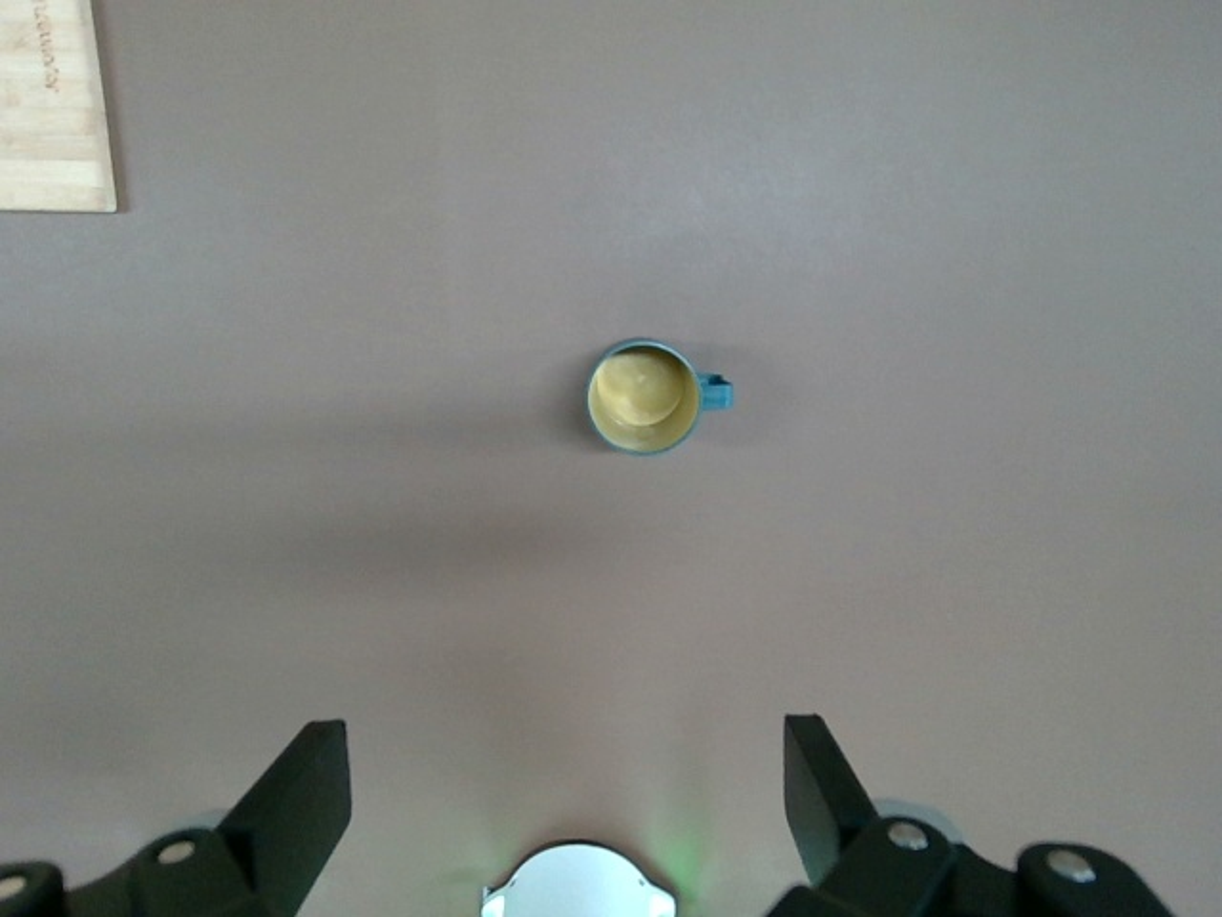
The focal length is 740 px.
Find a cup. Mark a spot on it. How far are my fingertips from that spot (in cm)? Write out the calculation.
Where the fingertips would meet: pixel (567, 730), depth ≈ 16.4 cm
Cup: pixel (646, 396), depth ≈ 60.6 cm
Forward = object depth - fingertip depth = 60.6 - 16.4 = 44.2 cm
Right of the fingertips ≈ 3.6 cm
Down from the fingertips ≈ -11.3 cm
Straight-line distance = √(forward² + right² + down²) = √(44.2² + 3.6² + (-11.3)²) = 45.8 cm
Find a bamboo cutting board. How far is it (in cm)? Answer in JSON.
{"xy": [52, 109], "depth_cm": 57.2}
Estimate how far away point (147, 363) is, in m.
0.616
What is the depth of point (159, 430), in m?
0.629
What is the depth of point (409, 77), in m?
0.563
